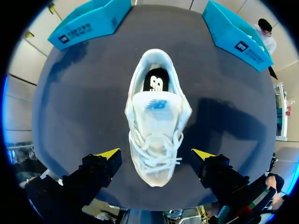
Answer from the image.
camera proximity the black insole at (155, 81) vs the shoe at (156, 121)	shoe
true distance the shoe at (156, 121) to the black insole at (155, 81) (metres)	0.102
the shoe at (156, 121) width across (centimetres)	9.3
